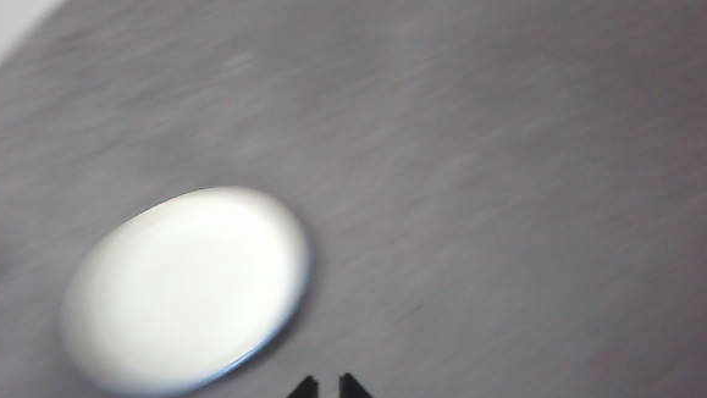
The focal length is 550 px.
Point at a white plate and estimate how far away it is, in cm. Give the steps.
Location: (184, 288)
Edges: (74, 359), (300, 223)
Apparent size = √((300 - 74)² + (359 - 223)²) = 264 px
True size ≈ 25.2 cm
Depth = focal length × true size / apparent size = 550 × 25.2 / 264 = 52.5 cm
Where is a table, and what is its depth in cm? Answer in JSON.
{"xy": [512, 191], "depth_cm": 54.5}
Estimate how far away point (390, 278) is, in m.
0.510
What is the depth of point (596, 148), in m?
0.558
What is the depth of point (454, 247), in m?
0.518
